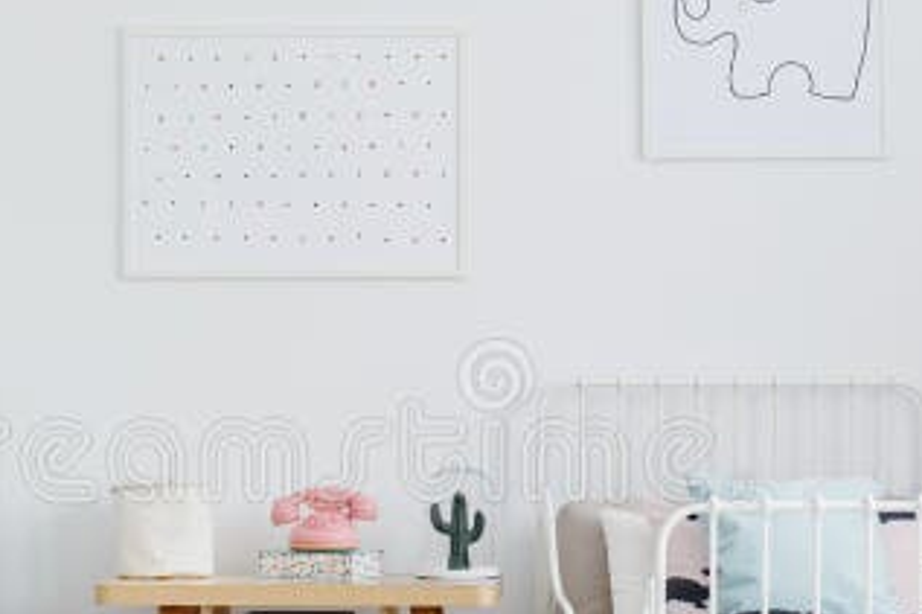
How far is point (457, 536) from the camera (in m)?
4.652
